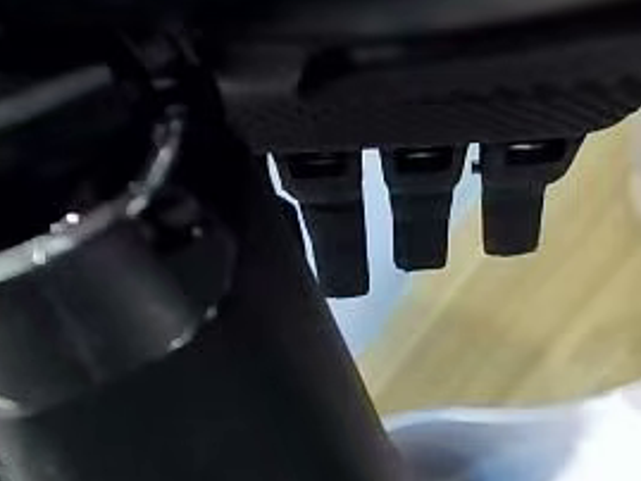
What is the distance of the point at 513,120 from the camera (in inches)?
2.79

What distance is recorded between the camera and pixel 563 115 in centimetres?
7.1

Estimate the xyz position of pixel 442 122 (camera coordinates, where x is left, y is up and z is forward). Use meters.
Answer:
(-0.012, 0.011, 0.071)

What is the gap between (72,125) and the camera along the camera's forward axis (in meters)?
0.06

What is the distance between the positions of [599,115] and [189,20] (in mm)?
41

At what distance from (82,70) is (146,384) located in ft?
0.08

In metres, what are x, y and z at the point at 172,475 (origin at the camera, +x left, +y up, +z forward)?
(0.013, -0.020, 0.060)

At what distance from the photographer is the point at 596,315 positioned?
328 mm

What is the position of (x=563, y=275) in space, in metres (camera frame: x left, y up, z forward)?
(-0.115, -0.017, 0.337)

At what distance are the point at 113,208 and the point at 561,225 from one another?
30.9 cm

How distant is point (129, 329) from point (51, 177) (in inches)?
0.55

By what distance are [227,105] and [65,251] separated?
2.0 centimetres

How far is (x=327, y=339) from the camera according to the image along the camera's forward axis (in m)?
0.07

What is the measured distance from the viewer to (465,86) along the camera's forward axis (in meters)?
0.06

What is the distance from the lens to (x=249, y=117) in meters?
0.07

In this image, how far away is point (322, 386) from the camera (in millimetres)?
66

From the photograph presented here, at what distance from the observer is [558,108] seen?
69 mm
